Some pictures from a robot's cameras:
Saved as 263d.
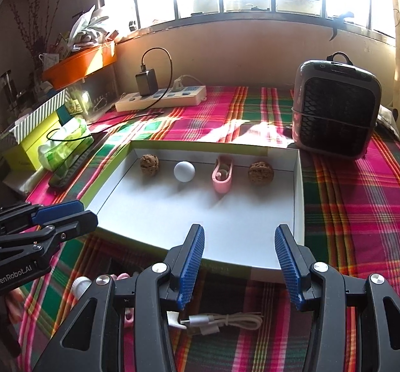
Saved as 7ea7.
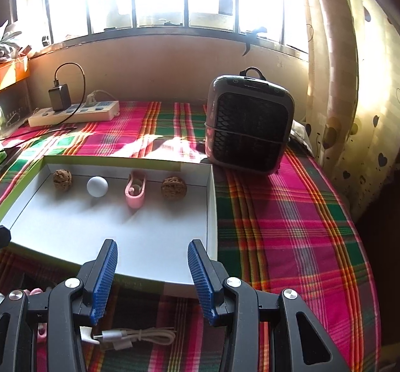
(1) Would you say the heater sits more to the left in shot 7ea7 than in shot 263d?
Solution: yes
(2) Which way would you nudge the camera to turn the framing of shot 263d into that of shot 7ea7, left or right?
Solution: right
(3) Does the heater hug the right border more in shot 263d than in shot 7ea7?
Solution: yes
